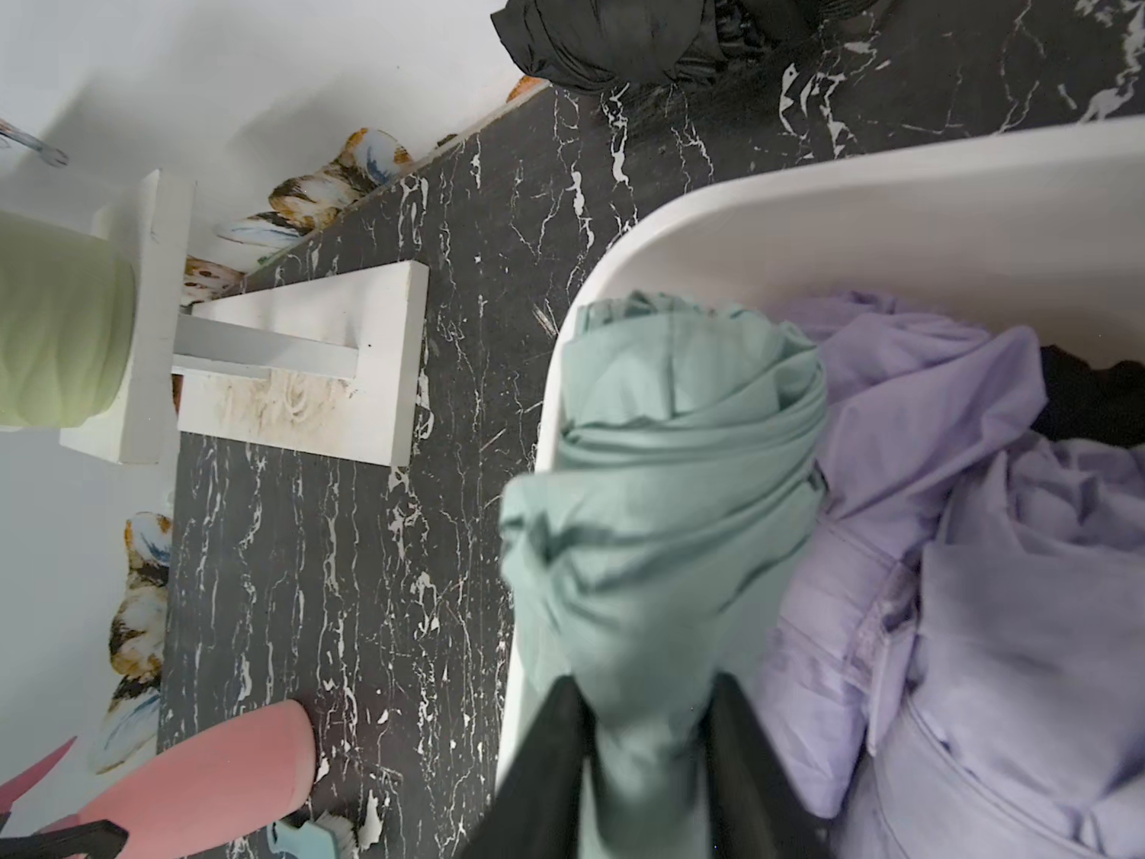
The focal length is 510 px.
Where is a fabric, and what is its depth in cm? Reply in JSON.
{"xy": [650, 539], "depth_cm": 8.1}
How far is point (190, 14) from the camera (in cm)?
32.8
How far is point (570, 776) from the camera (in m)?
0.065
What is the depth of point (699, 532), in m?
0.083
